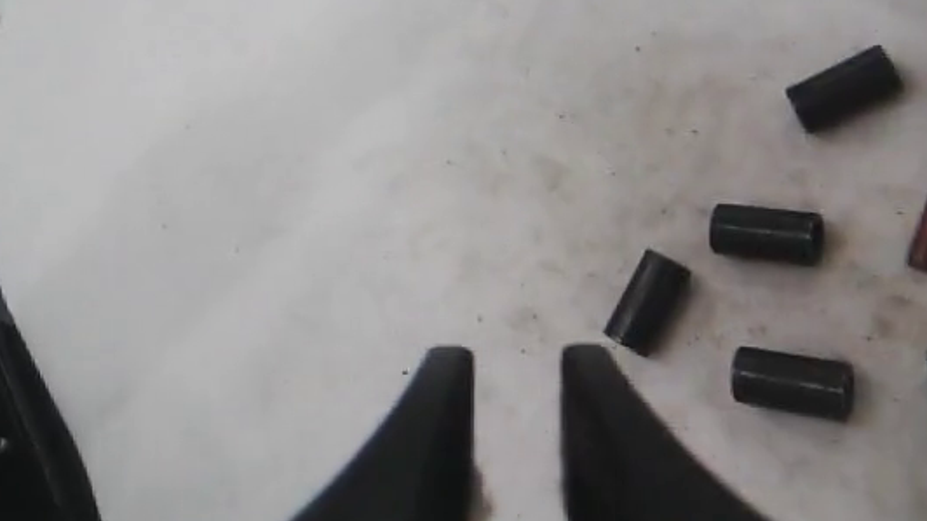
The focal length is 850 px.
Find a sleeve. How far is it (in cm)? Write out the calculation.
Pixel: (649, 300)
Edges: (626, 345), (672, 259)
Size in the image = sqrt((672 - 626)^2 + (345 - 259)^2) = 98 px
True size: about 3.4 cm
Depth = focal length * true size / size in the image = 850 * 3.4 / 98 = 29.5 cm
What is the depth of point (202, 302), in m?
0.418
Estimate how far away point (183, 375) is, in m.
0.408
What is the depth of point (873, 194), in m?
0.286
